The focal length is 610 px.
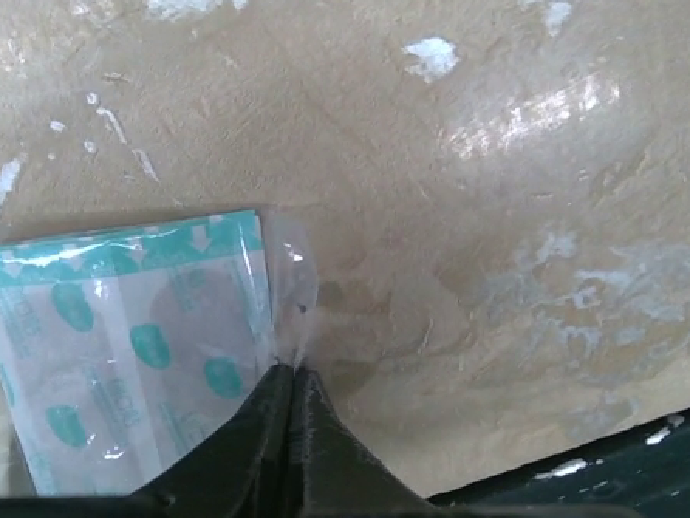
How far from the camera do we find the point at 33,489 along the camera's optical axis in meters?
0.15

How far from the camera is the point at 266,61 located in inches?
4.92

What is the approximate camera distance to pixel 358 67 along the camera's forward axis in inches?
4.96

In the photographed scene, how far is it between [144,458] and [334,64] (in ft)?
0.34

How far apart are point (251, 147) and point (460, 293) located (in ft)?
0.19

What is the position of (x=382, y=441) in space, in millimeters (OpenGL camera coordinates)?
(10, -48, -157)

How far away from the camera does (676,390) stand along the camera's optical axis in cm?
15.4

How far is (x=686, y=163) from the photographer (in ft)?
0.44

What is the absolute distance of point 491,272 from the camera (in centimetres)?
14.2

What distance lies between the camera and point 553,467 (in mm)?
159

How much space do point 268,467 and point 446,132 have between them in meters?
0.08

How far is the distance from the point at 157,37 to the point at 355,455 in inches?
3.57

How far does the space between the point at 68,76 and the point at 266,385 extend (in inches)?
3.02

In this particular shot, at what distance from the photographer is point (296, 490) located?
77mm

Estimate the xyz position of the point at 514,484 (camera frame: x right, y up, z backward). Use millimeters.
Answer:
(45, -61, -160)

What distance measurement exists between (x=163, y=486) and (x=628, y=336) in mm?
118

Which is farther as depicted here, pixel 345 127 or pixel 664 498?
pixel 664 498

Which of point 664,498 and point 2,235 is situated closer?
point 2,235

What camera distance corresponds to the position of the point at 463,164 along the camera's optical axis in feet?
0.44

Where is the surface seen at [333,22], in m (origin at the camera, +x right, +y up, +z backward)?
(-0.002, 0.048, -0.123)
